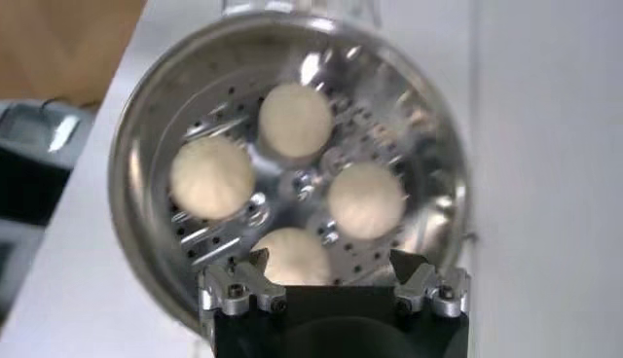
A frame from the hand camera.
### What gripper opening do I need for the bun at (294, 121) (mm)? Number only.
74

